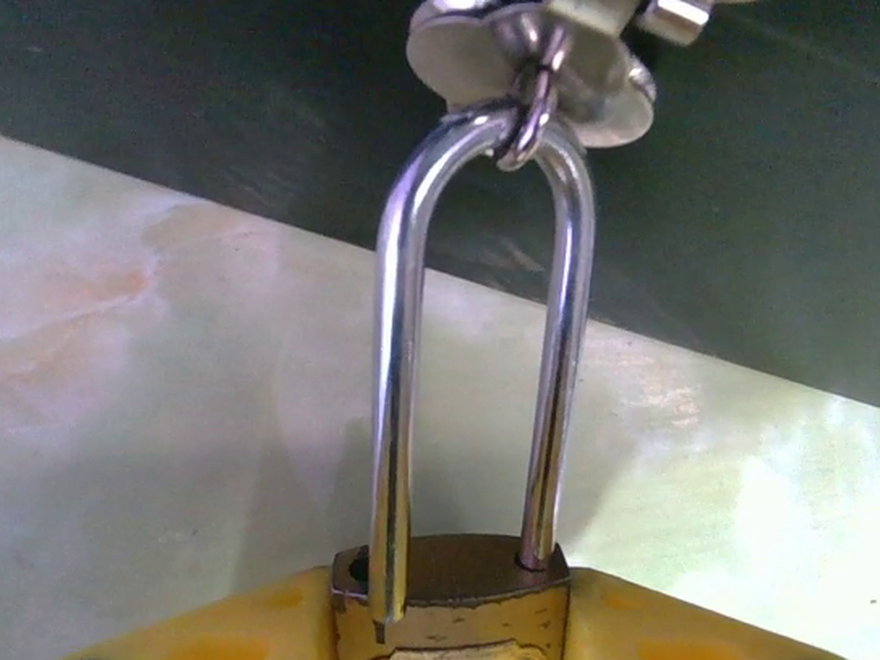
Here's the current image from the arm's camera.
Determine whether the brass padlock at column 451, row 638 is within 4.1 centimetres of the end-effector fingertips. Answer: yep
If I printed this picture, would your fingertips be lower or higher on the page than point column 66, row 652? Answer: The fingertips are higher in the picture.
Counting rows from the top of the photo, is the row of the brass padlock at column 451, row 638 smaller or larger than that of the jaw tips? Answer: The row number is larger for the brass padlock at column 451, row 638.
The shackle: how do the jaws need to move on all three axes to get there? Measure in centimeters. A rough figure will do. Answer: 0 centimetres right, 6 centimetres up and 1 centimetre back in the hand's frame.
